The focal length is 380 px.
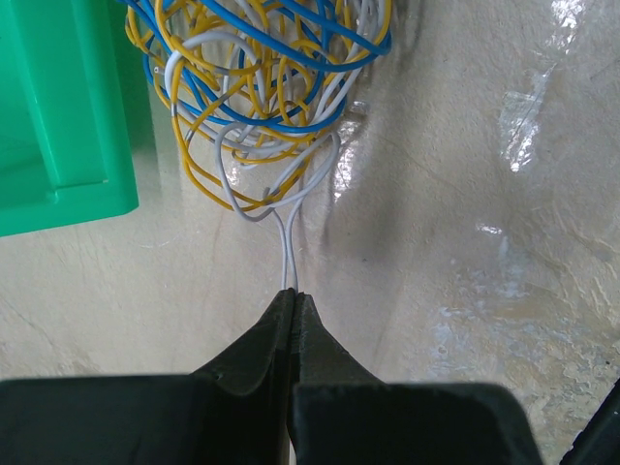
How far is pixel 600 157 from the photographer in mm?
122

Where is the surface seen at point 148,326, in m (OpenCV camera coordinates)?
(-0.104, 0.057, 0.234)

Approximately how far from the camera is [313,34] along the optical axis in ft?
0.410

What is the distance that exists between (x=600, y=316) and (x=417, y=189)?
88 mm

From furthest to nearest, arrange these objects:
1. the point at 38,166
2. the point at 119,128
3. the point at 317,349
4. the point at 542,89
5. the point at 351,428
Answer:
the point at 38,166
the point at 119,128
the point at 542,89
the point at 317,349
the point at 351,428

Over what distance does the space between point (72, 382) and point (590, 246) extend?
6.24 inches

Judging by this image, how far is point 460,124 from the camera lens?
5.12 inches

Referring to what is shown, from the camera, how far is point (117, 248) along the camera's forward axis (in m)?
0.210

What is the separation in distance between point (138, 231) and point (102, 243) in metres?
0.031

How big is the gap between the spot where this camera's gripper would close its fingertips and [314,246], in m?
0.031

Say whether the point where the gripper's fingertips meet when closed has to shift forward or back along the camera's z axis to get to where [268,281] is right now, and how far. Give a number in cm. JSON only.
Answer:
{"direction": "forward", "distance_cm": 4.0}

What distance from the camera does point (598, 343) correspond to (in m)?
0.151

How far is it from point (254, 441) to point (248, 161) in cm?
11.3

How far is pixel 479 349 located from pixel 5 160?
22.7 centimetres

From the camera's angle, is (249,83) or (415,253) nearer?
(249,83)

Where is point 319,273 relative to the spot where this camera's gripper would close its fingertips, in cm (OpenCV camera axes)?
(1.0, -0.7, 2.9)

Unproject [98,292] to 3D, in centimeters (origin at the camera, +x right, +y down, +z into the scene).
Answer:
(-13.6, 3.5, 23.3)

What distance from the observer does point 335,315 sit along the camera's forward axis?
18.5 cm

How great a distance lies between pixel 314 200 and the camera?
160mm

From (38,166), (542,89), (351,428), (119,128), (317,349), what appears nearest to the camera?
(351,428)

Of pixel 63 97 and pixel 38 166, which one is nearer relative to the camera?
pixel 63 97

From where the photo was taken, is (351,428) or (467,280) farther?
(467,280)

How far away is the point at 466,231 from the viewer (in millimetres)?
146

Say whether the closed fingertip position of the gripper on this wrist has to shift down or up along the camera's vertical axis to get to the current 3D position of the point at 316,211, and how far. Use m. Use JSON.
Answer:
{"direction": "up", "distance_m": 0.035}

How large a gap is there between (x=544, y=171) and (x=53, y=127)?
0.170 m

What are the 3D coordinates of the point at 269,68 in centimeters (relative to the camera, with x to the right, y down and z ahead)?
(-1.5, -5.5, 12.4)

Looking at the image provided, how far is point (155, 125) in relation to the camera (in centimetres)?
16.6
